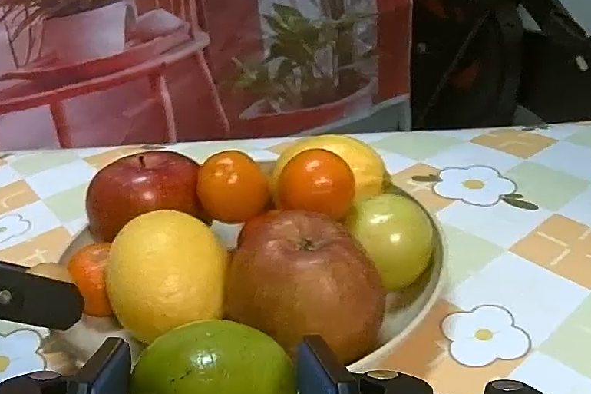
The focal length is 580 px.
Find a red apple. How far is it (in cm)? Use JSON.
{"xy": [302, 276], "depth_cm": 20.5}
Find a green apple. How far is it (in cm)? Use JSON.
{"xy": [212, 387], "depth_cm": 13.3}
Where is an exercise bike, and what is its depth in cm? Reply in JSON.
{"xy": [477, 64], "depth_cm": 118.3}
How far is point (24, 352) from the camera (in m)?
0.274
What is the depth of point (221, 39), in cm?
102.5
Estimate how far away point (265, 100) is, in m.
1.118
